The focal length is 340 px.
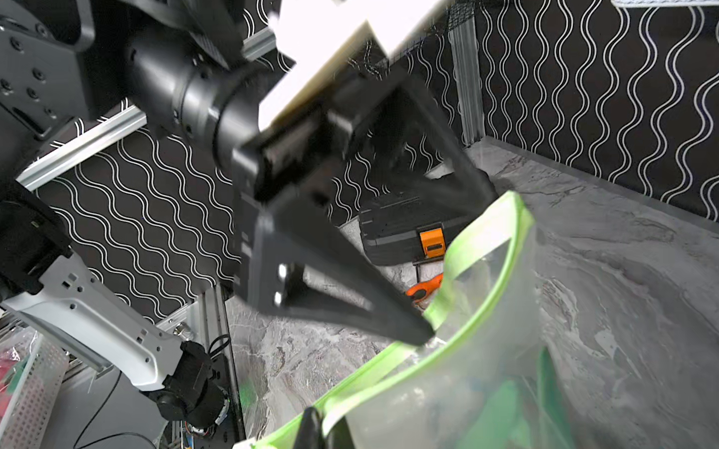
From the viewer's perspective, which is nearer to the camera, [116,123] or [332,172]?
[332,172]

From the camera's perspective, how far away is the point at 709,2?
33.3 cm

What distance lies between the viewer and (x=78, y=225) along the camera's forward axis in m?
0.584

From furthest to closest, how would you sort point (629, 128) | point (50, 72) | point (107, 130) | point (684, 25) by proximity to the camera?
point (629, 128)
point (107, 130)
point (684, 25)
point (50, 72)

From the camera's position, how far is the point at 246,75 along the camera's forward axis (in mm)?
175

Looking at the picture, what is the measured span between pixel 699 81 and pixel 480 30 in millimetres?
398

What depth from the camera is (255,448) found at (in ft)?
0.357

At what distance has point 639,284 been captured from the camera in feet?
1.619

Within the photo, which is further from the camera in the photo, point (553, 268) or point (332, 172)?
point (553, 268)

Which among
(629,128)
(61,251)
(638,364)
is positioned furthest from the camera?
(629,128)

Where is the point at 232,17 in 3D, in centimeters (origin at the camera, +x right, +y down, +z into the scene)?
(-6.4, -9.6, 16.5)

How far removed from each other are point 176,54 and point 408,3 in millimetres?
129

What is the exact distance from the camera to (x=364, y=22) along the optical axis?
115 mm

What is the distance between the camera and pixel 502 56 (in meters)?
0.753

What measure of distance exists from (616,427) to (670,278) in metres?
0.219

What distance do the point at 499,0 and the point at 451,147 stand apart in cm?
64.2

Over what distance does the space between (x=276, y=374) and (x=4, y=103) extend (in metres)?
0.497

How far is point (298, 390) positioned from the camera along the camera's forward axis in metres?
0.524

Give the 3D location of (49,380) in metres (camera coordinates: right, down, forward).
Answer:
(-0.664, 0.312, 0.640)

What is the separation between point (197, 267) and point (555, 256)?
0.701 m

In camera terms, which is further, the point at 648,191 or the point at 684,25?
the point at 648,191

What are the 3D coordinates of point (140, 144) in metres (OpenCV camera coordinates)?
(-0.401, -0.136, 0.578)

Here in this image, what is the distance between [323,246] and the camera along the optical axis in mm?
126
